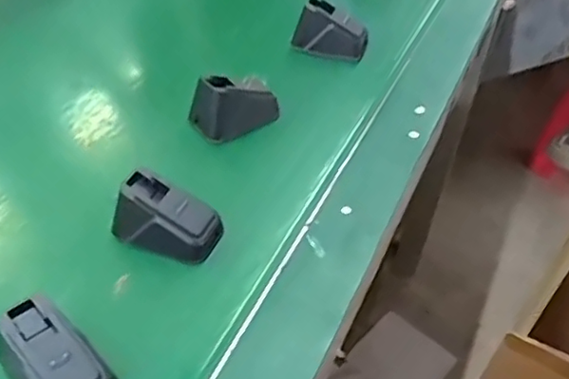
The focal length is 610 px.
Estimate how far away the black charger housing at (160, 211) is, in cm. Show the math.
Opposite edges: (118, 194), (217, 243)
Physical size ~ 7.4 cm
Apparent size = sqrt((217 - 118)**2 + (243 - 194)**2) = 110 px
Depth = focal length * physical size / apparent size = 610 * 7.4 / 110 = 41.0 cm
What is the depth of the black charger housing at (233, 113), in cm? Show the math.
Opposite edges: (189, 110), (279, 110)
Physical size ~ 7.3 cm
Apparent size = 279 - 189 = 90 px
Depth = focal length * physical size / apparent size = 610 * 7.3 / 90 = 49.5 cm
